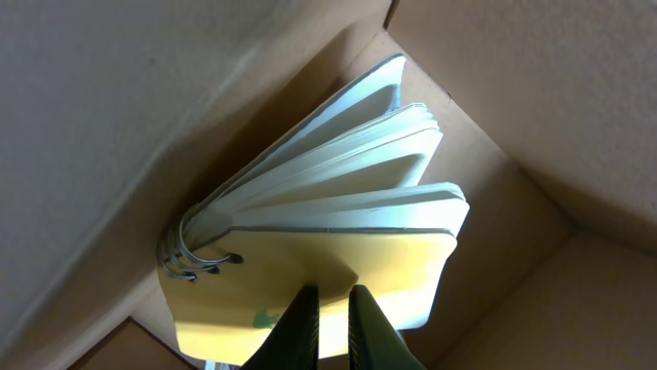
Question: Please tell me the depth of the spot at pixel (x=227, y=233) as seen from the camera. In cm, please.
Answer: approximately 8.7 centimetres

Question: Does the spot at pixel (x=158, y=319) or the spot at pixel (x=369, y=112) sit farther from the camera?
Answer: the spot at pixel (x=158, y=319)

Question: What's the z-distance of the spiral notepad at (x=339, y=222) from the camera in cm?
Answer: approximately 8.9 centimetres

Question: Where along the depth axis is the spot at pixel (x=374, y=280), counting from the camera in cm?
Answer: approximately 10.0 centimetres

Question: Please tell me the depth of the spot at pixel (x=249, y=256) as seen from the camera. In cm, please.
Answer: approximately 9.1 centimetres

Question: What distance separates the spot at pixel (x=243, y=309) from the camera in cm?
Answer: approximately 10.0 centimetres

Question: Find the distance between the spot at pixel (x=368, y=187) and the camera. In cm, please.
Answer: approximately 9.9 centimetres

